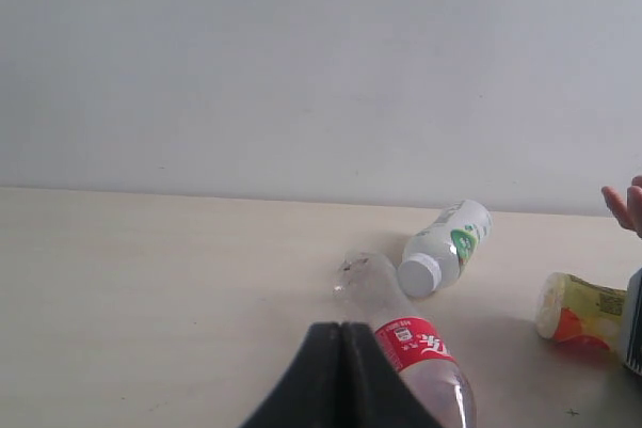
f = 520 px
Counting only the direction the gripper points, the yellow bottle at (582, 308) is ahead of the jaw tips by 31 cm.
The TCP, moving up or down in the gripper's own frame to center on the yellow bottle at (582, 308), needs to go 16 cm down.
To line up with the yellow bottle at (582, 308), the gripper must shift right.
